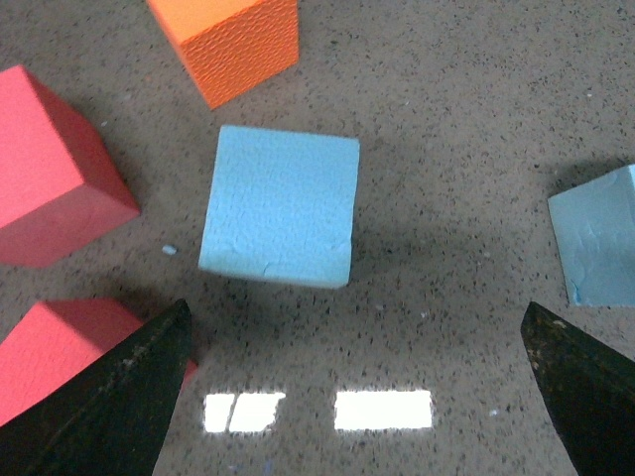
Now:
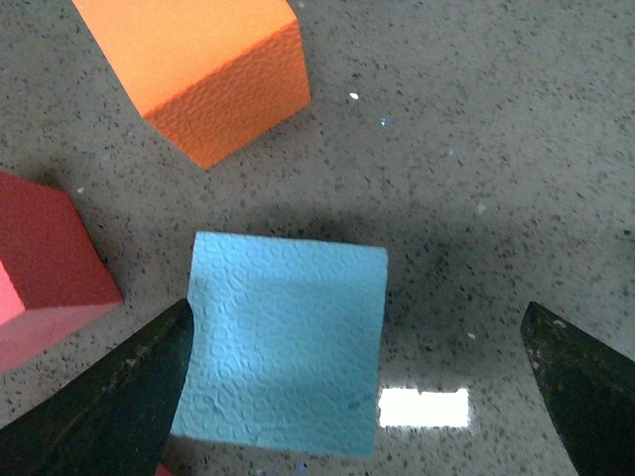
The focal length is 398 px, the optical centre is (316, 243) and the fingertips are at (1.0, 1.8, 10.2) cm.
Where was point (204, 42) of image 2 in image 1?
out of view
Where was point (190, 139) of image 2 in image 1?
[207, 74]
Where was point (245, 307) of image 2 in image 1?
[256, 178]
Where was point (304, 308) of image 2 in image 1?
[300, 179]
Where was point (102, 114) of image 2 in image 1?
[124, 63]
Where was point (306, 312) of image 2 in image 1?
[302, 181]
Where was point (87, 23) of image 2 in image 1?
out of view
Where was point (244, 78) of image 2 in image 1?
[253, 26]
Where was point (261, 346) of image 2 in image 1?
[268, 205]
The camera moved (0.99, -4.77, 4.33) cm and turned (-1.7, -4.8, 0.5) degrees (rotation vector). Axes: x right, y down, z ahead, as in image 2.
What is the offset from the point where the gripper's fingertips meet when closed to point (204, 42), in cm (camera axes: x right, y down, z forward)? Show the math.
Match in image 1: out of view, so can't triangulate
Estimated depth: about 12.3 cm
Right of the camera = (x - centre x) * depth / focal length = (204 - 316) * 12.3 / 398 = -3.5 cm
Down from the camera = (y - centre y) * depth / focal length = (42 - 243) * 12.3 / 398 = -6.2 cm
Offset = (right, down, depth) - fingertips = (-3.5, -6.2, 12.3) - (1.0, 1.8, 10.2) = (-4.5, -8.0, 2.1) cm
Is that point where the fingertips would close? no
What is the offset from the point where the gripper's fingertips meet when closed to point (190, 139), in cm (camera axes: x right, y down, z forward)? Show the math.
Match in image 1: (207, 74)
Lens distortion: small
Corrected for the turn = (207, 74) rotated by (1.7, 4.8, -0.5) degrees = (239, 64)
Disparity in y = 64 - 139 = -75 px
Pixels from centre = 64 - 243 = -179 px
Depth = (focal length * move down - pixels from centre * move ahead) / disparity = (398 * (-4.77) - (-179) * 4.33) / (-75) = (-1898.46 - (-775.07)) / (-75) = -1123.39 / (-75) = 15.0 cm
Right of the camera = (x - centre x) * depth / focal length = (190 - 316) * 15.0 / 398 = -4.7 cm
Down from the camera = (y - centre y) * depth / focal length = (139 - 243) * 15.0 / 398 = -3.9 cm
Offset = (right, down, depth) - fingertips = (-4.7, -3.9, 15.0) - (1.0, 1.8, 10.2) = (-5.7, -5.7, 4.8) cm
Is that point where the fingertips would close? no
